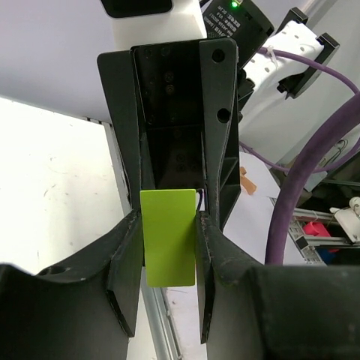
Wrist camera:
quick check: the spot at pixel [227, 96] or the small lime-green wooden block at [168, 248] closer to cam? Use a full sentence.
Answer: Comparing the spot at pixel [227, 96] with the small lime-green wooden block at [168, 248], the nearer to the camera is the small lime-green wooden block at [168, 248].
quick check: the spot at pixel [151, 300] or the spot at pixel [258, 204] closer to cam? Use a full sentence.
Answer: Comparing the spot at pixel [151, 300] with the spot at pixel [258, 204], the nearer to the camera is the spot at pixel [151, 300].
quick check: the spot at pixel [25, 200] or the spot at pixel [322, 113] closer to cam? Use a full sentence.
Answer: Comparing the spot at pixel [25, 200] with the spot at pixel [322, 113], the nearer to the camera is the spot at pixel [25, 200].
